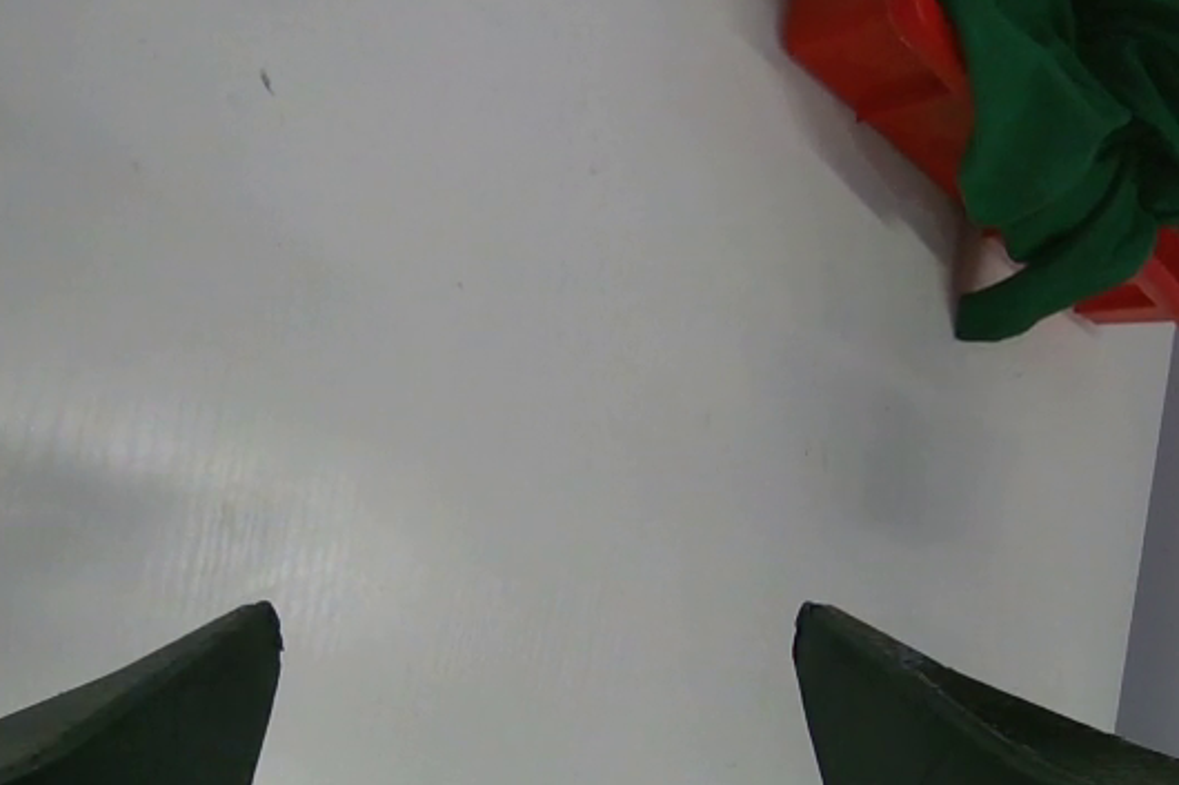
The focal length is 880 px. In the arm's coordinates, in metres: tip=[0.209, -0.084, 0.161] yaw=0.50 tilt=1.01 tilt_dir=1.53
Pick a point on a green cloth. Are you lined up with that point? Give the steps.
Green cloth: at (1108, 81)
Spot straight below the gripper: (231, 551)
Error right in the image ≈ 0.373 m
Error up in the image ≈ 0.202 m
Image right, in the arm's axes = (cos(yaw), sin(yaw)) = (cos(0.50), sin(0.50)) = (0.878, 0.479)
Image up, in the arm's axes = (-sin(yaw), cos(yaw)) = (-0.479, 0.878)
Move = error right × image right + error up × image up = 0.373 × (0.878, 0.479) + 0.202 × (-0.479, 0.878) = (0.231, 0.356) m
Goal = tip + move = (0.209, -0.084) + (0.231, 0.356) = (0.440, 0.272) m
Distance to move = √(0.231² + 0.356²) = 0.424 m
Lined up (within 0.02 m)? 0.424 ≥ 0.02, so no
